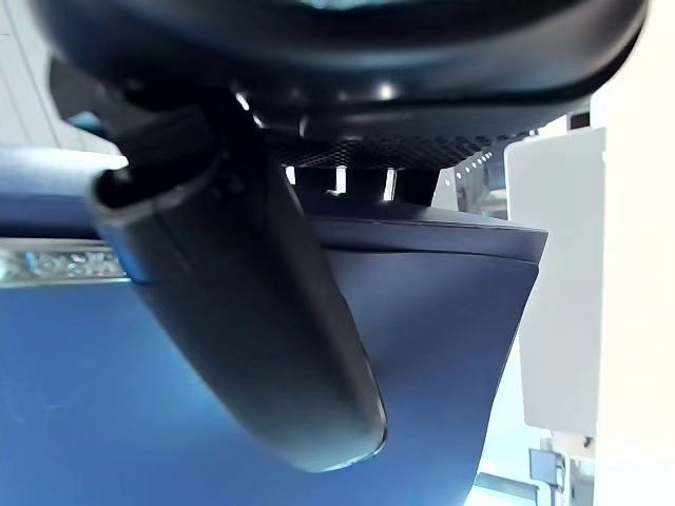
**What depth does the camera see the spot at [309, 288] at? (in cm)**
Depth: 6.5 cm.

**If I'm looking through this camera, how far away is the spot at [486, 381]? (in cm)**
12.2 cm.

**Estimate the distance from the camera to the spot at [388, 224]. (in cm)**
8.8 cm, roughly.

